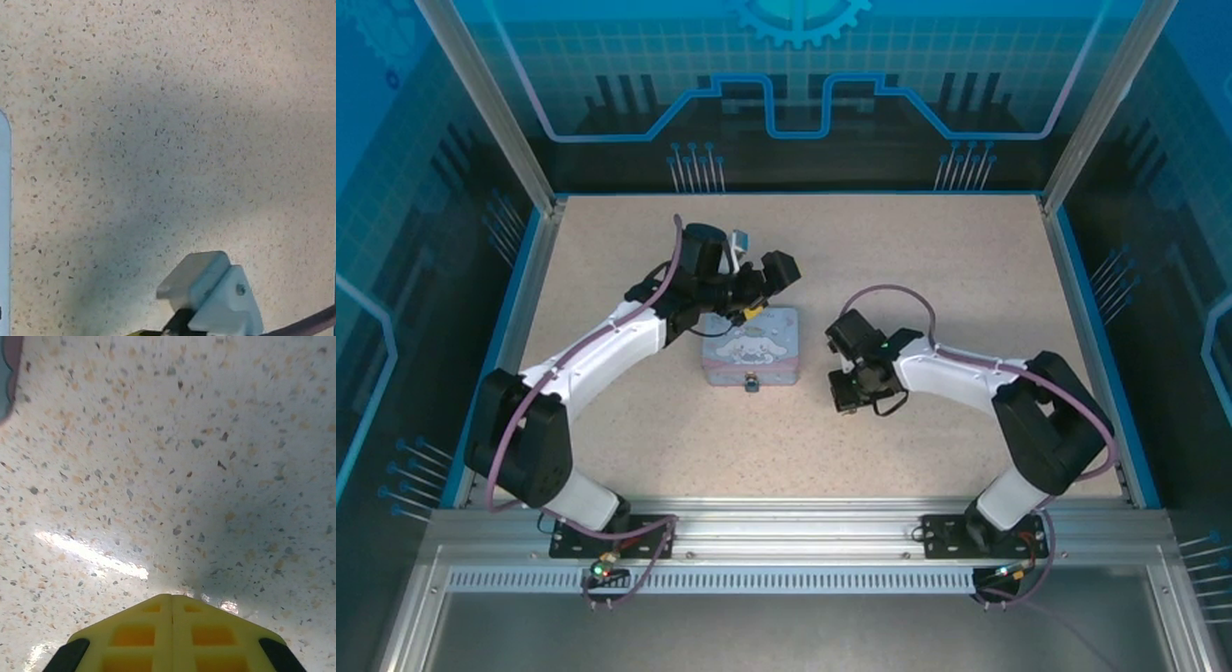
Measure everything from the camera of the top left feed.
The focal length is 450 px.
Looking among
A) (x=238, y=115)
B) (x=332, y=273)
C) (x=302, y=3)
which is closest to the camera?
(x=238, y=115)

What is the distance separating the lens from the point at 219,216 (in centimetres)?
43.5

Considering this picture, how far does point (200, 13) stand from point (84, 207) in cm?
20.2

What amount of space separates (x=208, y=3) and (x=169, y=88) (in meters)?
0.097

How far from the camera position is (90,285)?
1.067 ft

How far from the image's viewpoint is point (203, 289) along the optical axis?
0.222 meters

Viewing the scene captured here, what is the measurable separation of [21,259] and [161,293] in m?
0.104

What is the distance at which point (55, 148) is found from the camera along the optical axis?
0.296 m

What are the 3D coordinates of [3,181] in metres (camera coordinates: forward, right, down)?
(0.190, -0.067, 0.005)

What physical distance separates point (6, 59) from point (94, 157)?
89 millimetres

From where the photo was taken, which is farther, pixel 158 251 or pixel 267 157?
pixel 267 157

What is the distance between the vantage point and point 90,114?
31.3 cm

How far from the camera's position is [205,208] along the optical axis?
41.7 centimetres

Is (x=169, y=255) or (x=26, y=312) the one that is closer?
(x=26, y=312)

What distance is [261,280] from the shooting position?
0.504m

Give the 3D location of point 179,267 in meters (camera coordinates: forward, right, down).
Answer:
(0.242, 0.007, 0.052)

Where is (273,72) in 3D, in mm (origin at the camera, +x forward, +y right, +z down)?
(493, 120, -107)

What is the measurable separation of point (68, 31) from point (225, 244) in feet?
0.835

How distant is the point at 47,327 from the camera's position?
0.993 feet

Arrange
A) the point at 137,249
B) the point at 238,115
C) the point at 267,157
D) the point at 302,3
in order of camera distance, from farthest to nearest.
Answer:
the point at 302,3 → the point at 267,157 → the point at 238,115 → the point at 137,249

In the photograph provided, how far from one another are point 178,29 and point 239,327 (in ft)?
0.808

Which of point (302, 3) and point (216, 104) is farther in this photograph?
point (302, 3)

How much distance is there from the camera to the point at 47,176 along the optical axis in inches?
11.51
